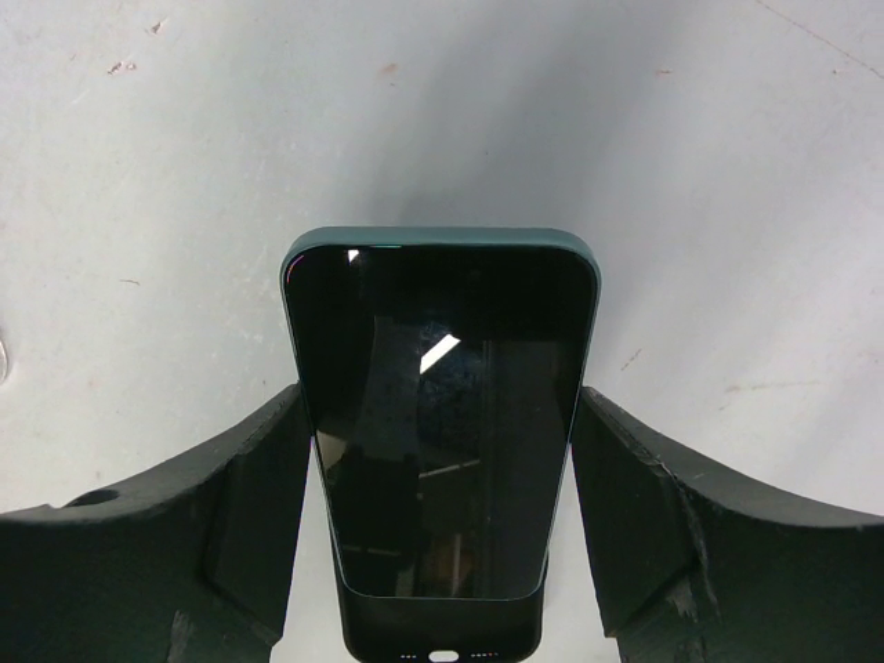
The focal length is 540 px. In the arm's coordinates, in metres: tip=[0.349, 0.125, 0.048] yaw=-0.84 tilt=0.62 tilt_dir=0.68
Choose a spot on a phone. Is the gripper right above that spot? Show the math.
Phone: pixel (439, 339)
Where the gripper would land: (443, 396)
Error right in the image: about -0.001 m
Error up in the image: about 0.021 m
Image right, in the arm's axes = (cos(yaw), sin(yaw)) = (cos(-0.84), sin(-0.84)) = (0.667, -0.745)
Image up, in the arm's axes = (-sin(yaw), cos(yaw)) = (0.745, 0.667)
Move = error right * image right + error up * image up = -0.001 * (0.667, -0.745) + 0.021 * (0.745, 0.667) = (0.015, 0.015) m
New position = tip + move = (0.349, 0.125) + (0.015, 0.015) = (0.364, 0.140) m
Length of the move = sqrt(0.015^2 + 0.015^2) = 0.021 m
Lined up (within 0.02 m)? 0.021 >= 0.02, so no
